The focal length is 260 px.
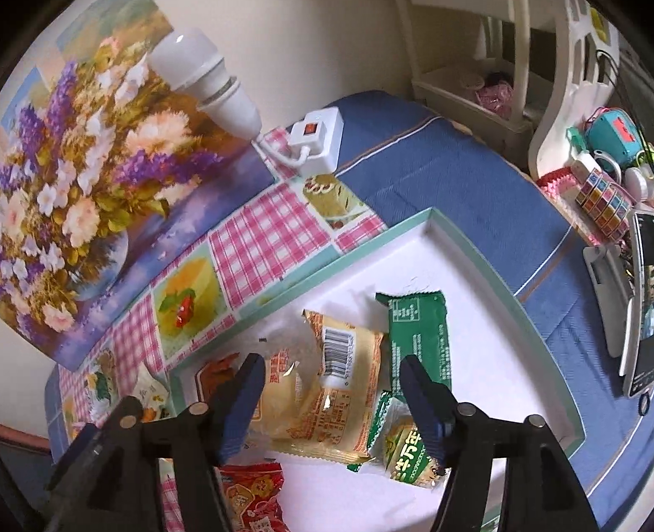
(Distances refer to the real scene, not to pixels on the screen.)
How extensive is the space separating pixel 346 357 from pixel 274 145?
0.323m

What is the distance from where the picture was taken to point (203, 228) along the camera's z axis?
31.4 cm

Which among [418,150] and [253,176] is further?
[253,176]

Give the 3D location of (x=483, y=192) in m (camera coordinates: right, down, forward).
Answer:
(0.162, -0.080, 0.226)

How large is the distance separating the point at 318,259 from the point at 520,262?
191mm

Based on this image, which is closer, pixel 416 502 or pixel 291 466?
pixel 416 502

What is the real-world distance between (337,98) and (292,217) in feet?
0.885

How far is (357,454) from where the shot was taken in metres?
0.127

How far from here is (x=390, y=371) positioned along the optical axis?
0.511ft

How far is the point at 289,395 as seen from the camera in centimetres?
14.9

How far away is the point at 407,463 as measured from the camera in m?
0.124

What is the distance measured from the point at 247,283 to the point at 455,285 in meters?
0.198

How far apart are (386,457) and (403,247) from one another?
6.67 inches

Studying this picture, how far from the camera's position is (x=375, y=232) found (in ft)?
0.787

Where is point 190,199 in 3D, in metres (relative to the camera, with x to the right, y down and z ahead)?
(-0.170, -0.087, 0.285)

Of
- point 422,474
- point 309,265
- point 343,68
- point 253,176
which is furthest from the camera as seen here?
point 343,68

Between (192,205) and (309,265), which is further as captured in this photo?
(192,205)

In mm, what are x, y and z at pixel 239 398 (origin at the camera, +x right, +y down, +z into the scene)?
(-30, 45, 76)

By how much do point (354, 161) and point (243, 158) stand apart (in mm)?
134

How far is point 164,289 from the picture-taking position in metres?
0.301

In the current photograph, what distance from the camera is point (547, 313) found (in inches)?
6.14

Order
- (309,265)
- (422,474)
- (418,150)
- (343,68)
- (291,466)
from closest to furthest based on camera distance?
(422,474) → (291,466) → (309,265) → (418,150) → (343,68)

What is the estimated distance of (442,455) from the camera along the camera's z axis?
57 millimetres
